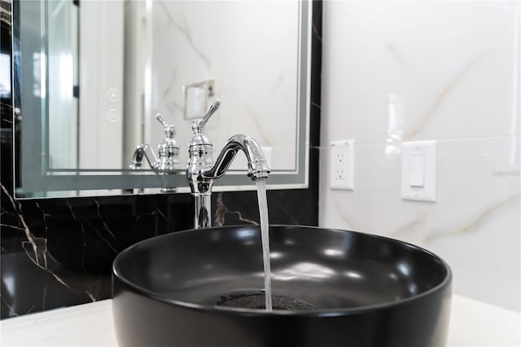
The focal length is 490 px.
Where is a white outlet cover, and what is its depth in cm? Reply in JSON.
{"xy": [419, 170], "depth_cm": 99.4}
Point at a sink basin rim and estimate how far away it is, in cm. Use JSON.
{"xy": [281, 312], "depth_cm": 52.2}
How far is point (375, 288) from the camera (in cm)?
82.9
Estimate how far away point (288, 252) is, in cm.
92.0
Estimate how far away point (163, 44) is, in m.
0.99
